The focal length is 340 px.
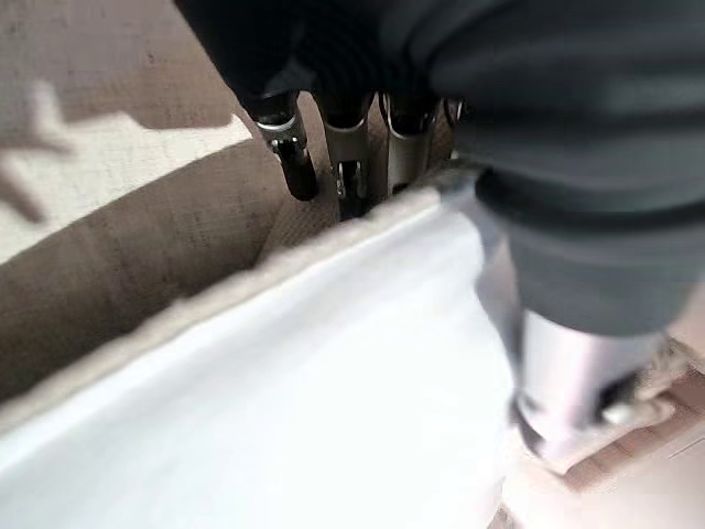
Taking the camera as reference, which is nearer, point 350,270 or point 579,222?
point 579,222

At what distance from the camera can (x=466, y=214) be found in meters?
0.09

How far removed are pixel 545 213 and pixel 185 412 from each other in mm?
93

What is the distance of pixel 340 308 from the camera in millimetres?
92

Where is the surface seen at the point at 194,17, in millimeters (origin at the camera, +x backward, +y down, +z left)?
(-61, -48, 29)

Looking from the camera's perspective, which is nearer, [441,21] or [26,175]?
[441,21]

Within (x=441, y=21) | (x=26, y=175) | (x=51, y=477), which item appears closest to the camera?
(x=441, y=21)

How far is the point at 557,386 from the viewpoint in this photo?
0.09 m

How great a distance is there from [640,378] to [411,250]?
60 millimetres

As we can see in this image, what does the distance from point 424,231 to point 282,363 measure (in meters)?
0.05

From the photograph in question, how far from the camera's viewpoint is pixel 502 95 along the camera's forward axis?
0.06 meters

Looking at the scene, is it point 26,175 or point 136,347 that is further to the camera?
point 26,175

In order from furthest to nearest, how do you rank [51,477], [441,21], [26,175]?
[26,175] → [51,477] → [441,21]

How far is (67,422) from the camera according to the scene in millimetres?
77

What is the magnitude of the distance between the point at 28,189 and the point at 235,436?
0.12 metres

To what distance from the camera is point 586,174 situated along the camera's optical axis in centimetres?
5.1

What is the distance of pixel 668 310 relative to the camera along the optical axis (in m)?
0.06

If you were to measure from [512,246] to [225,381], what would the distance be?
0.08 meters

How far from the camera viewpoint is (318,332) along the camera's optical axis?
9.3 centimetres

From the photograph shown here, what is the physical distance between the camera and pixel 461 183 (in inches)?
3.43

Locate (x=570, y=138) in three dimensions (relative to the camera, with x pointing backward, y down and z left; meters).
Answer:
(-0.050, -0.021, -0.030)

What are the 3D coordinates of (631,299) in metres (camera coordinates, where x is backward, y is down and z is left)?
(-0.063, 0.003, -0.049)
